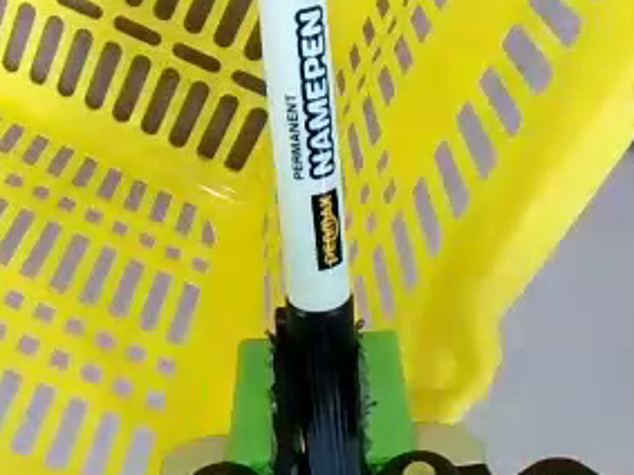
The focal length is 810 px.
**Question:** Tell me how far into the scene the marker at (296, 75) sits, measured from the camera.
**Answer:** 0.113 metres.

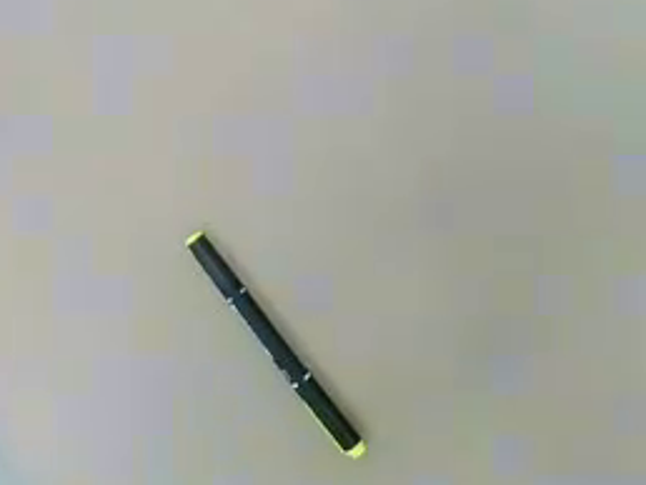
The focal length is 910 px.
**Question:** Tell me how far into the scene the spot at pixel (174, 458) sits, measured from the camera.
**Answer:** 0.471 metres.

